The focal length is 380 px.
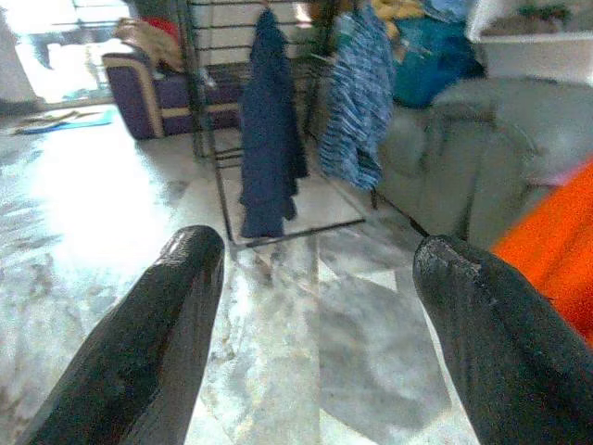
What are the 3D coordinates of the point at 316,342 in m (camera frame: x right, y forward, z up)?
(0.040, 0.941, -0.308)

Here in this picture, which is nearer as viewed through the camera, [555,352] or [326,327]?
[555,352]

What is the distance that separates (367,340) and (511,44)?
862 millimetres

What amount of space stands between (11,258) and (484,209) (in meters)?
1.44

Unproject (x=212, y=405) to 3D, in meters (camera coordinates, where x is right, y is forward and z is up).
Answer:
(-0.187, 0.799, -0.397)

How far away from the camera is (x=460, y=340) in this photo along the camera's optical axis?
7.8cm

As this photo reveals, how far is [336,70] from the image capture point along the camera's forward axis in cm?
64.7

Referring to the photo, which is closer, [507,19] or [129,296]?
[129,296]

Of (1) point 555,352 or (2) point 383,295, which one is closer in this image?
(1) point 555,352

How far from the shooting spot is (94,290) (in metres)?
1.09

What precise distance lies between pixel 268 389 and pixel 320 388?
116mm

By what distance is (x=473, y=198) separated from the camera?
3.394 ft

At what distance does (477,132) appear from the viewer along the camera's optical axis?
3.147 feet

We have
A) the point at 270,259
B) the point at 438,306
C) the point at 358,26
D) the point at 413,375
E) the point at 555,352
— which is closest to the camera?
the point at 555,352

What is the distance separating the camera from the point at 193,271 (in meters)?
0.08

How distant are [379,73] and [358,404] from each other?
67.3 centimetres

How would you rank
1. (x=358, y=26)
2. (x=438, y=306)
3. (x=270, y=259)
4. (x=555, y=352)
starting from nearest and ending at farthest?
(x=555, y=352) → (x=438, y=306) → (x=358, y=26) → (x=270, y=259)

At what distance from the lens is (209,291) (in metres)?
0.09

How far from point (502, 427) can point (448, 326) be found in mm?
22

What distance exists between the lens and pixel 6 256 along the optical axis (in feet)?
4.01

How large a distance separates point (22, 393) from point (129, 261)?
458 mm

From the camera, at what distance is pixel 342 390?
83.4 cm

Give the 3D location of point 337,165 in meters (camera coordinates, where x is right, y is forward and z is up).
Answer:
(0.076, 0.762, 0.110)
